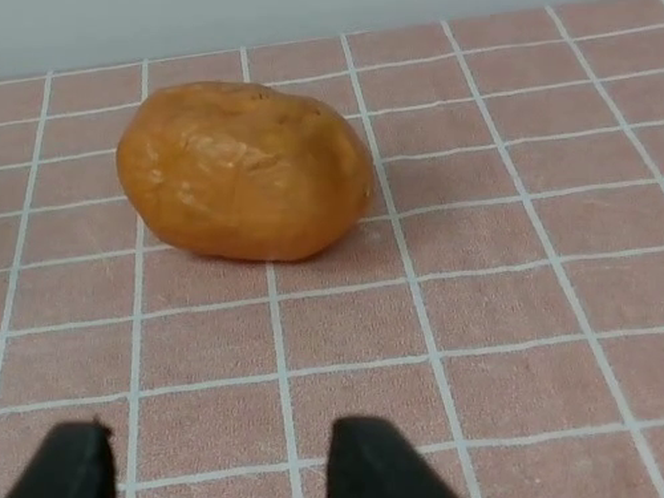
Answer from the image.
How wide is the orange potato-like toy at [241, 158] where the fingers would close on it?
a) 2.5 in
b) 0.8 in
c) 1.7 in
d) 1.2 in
a) 2.5 in
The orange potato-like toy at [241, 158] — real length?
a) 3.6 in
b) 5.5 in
a) 3.6 in
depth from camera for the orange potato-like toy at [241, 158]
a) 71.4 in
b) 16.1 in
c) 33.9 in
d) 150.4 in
b) 16.1 in
